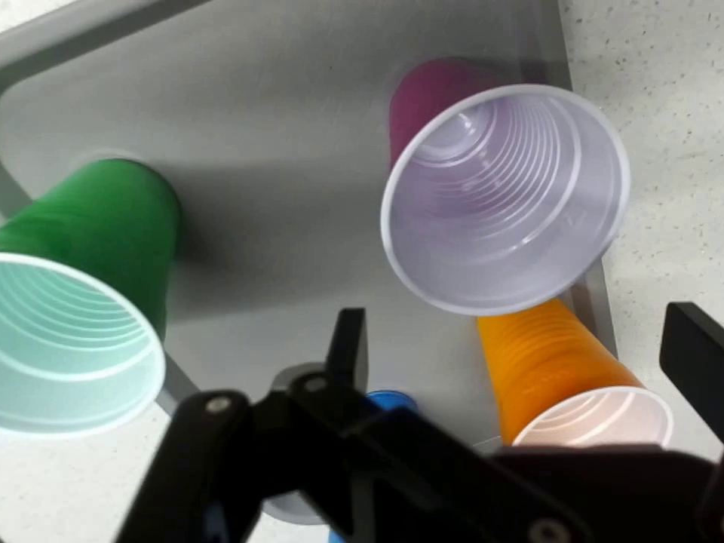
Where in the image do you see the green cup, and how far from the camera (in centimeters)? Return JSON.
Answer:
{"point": [112, 211], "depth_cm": 24.8}
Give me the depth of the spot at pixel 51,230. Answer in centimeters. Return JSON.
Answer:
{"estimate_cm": 21.6}
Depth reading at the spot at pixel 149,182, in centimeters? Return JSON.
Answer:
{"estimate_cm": 29.2}
